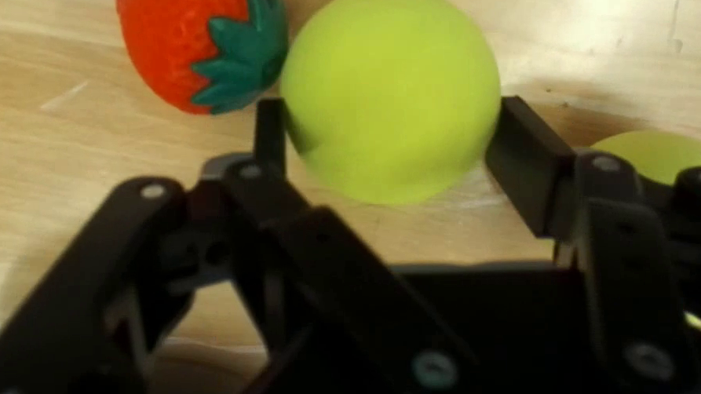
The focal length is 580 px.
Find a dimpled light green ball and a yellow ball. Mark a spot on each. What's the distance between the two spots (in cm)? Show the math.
Dimpled light green ball: at (391, 89), depth ≈ 13.6 cm
Yellow ball: at (663, 153), depth ≈ 16.3 cm
Gap across the image ≈ 8.3 cm
Depth gap = 16.3 - 13.6 = 2.7 cm
Total distance = √(gap across the image² + depth gap²) = √(8.3² + 2.7²) = 8.7 cm
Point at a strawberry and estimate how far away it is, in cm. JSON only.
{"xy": [199, 4], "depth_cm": 13.9}
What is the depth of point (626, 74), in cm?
19.0
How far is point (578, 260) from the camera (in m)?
0.09
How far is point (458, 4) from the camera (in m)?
0.18
